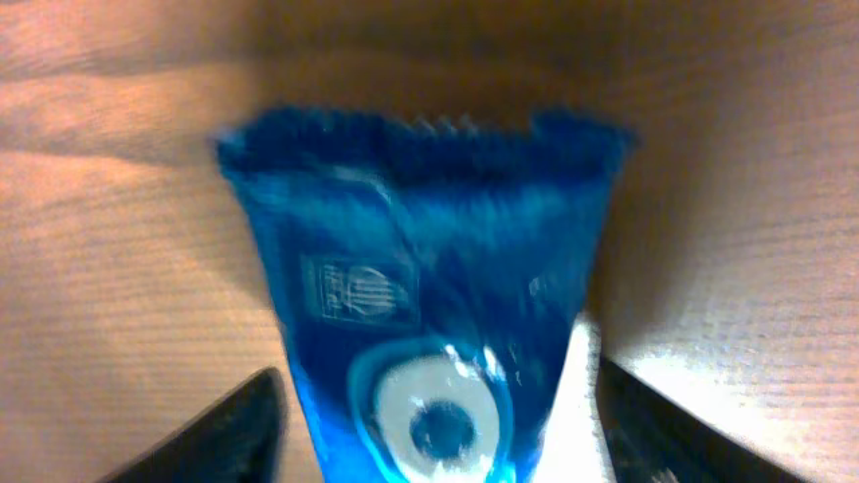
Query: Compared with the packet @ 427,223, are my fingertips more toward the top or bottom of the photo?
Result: The fingertips are closer to the bottom edge than the packet @ 427,223.
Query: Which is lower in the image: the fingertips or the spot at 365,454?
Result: The spot at 365,454 is lower in the image.
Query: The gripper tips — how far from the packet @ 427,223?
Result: Distance is 5.1 centimeters.
